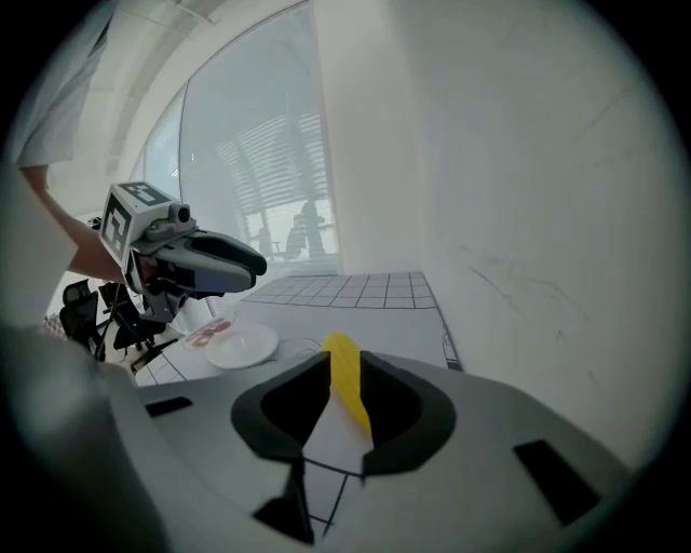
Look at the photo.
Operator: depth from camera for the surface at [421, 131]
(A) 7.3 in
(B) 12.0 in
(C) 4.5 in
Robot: B
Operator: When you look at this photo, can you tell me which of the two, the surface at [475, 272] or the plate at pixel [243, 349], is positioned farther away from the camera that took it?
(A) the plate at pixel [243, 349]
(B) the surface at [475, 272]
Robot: A
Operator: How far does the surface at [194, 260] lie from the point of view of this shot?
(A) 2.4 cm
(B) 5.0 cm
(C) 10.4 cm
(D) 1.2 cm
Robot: C
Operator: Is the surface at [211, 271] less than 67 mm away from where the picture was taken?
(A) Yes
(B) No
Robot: B
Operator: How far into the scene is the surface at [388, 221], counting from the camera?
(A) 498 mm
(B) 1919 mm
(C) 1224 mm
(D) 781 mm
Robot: A
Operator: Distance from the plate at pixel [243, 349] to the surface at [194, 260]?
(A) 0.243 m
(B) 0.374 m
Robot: A
